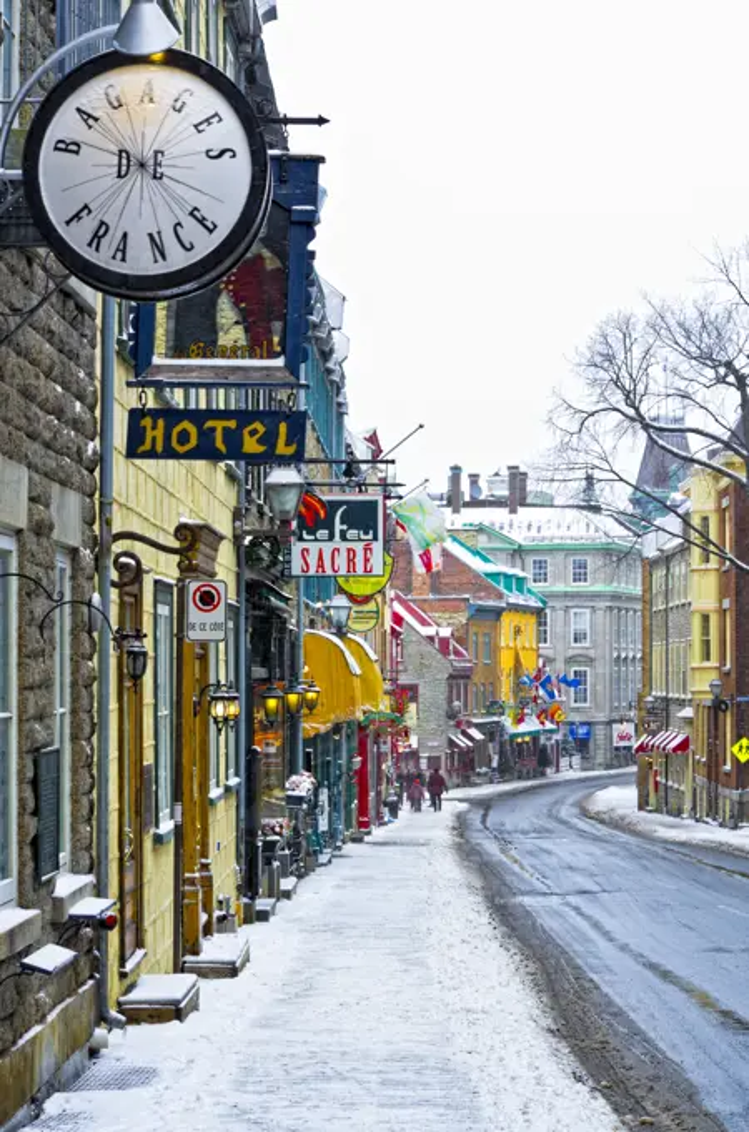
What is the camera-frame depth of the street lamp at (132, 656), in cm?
1207.8
